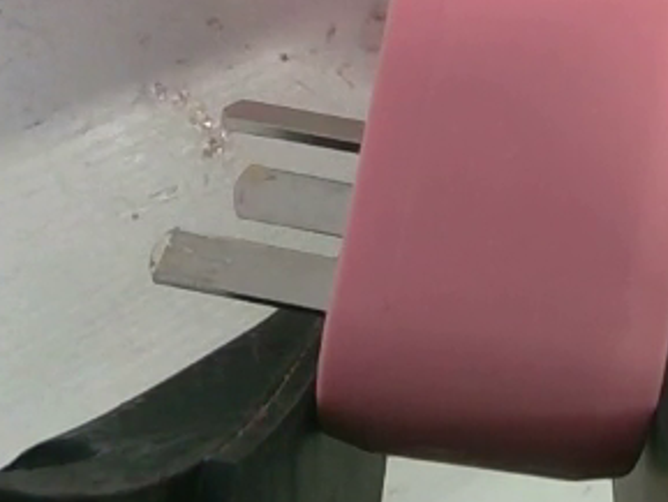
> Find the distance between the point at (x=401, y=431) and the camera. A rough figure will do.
approx. 11 centimetres
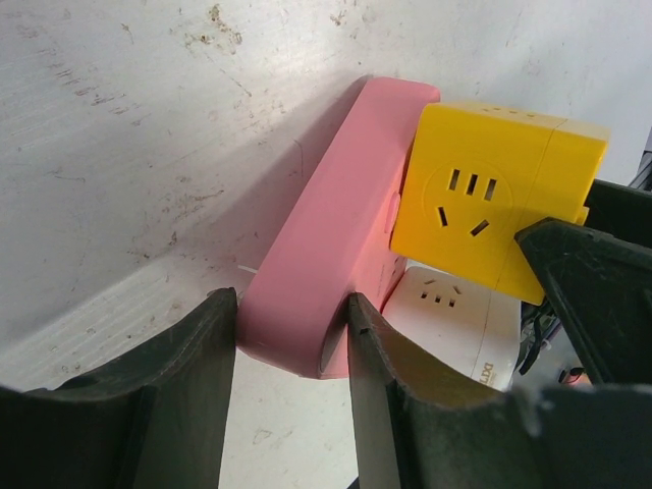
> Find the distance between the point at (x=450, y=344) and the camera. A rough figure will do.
approx. 19 centimetres
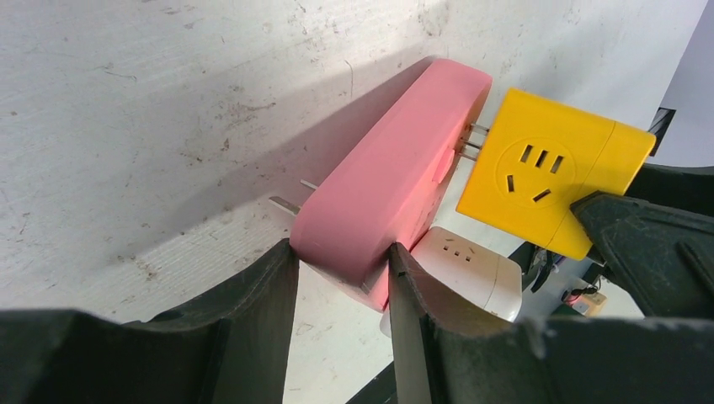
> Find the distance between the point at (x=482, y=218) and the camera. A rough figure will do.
approx. 17 centimetres
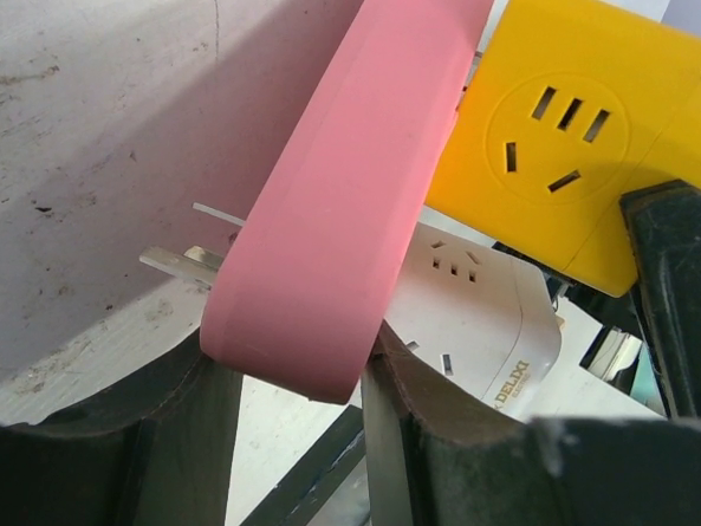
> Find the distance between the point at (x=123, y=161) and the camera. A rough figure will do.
approx. 12 centimetres
